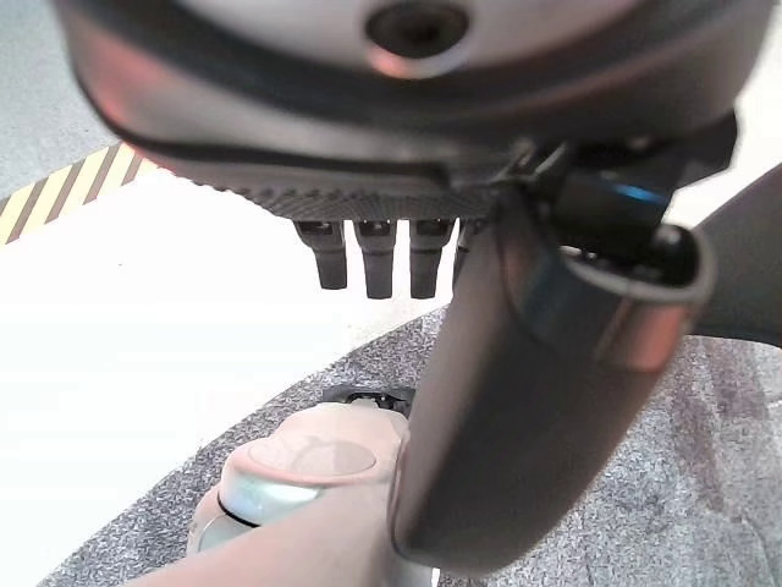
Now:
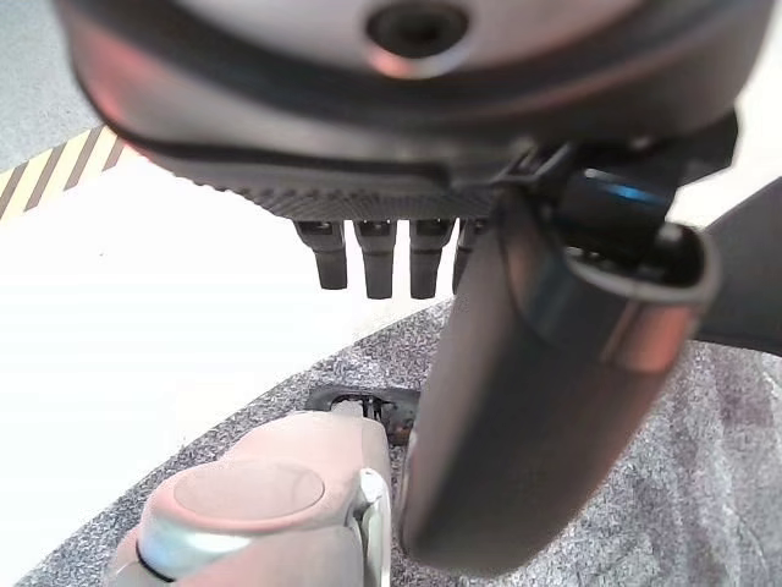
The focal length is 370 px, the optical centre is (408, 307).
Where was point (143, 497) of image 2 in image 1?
[162, 496]
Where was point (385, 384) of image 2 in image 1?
[395, 384]
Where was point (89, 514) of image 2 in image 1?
[107, 516]
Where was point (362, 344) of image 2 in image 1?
[372, 345]
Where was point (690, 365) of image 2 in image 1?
[686, 361]
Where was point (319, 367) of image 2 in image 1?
[331, 368]
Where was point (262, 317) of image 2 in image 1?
[275, 321]
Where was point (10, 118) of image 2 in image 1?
[30, 135]
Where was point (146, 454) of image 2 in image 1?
[163, 456]
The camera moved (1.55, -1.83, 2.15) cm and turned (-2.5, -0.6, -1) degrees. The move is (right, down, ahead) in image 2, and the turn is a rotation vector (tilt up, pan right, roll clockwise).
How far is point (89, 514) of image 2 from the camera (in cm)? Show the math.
In image 1: (107, 516)
Lens distortion: small
Corrected for the turn = (107, 516) rotated by (2.5, 0.6, 1) degrees = (117, 489)
Parallax in x = 117 - 89 = 28 px
Pixels from centre = 117 - 408 = -291 px
Depth = (focal length × move right - pixels from centre × move ahead) / parallax = (370 × 1.55 - (-291) × 2.15) / 28 = (573.5 - (-625.65)) / 28 = 1199.15 / 28 = 42.8 cm
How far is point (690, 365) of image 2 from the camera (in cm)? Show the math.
In image 1: (686, 361)
Lens distortion: small
Corrected for the turn = (686, 361) rotated by (2.5, 0.6, 1) degrees = (690, 350)
Parallax in y = 350 - 365 = -15 px
Pixels from centre = 350 - 307 = 43 px
Depth = (focal length × move down - pixels from centre × move ahead) / parallax = (370 × (-1.83) - 43 × 2.15) / (-15) = (-677.1 - 92.45) / (-15) = -769.55 / (-15) = 51.3 cm
